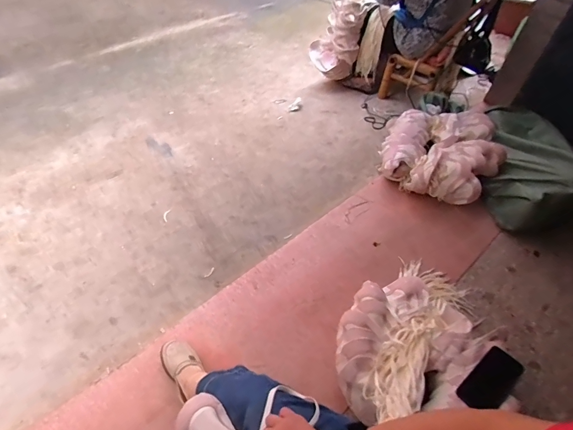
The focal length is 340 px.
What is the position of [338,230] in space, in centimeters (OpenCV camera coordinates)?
(20.1, 5.9, 130.7)

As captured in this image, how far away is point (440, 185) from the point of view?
136.9 centimetres

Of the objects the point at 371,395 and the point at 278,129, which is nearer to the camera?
the point at 371,395

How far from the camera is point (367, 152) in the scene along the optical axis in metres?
1.627

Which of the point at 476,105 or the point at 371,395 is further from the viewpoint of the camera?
the point at 476,105

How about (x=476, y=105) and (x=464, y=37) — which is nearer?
(x=464, y=37)

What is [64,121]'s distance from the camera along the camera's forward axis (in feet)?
6.084

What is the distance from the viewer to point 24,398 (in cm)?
90.7

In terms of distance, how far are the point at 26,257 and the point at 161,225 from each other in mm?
476

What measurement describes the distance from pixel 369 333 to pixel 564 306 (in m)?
0.820

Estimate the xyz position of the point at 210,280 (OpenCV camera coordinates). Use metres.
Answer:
(-0.258, 0.222, 1.154)

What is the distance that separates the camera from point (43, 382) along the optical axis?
93.5 cm

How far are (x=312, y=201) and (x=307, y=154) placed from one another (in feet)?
0.992

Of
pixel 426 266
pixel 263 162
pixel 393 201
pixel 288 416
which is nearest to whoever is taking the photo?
pixel 288 416

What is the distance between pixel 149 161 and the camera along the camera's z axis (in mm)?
1606

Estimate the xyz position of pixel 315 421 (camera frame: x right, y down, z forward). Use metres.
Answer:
(0.044, 0.311, 0.516)

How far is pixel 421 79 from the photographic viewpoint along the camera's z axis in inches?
73.15

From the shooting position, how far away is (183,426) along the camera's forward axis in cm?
51.9

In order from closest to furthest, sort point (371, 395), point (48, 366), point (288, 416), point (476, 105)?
point (288, 416)
point (371, 395)
point (48, 366)
point (476, 105)

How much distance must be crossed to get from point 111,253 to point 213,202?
0.420 m

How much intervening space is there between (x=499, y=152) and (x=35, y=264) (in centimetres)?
179.4

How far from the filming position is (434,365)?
0.864 m

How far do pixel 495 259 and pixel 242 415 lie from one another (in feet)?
3.592
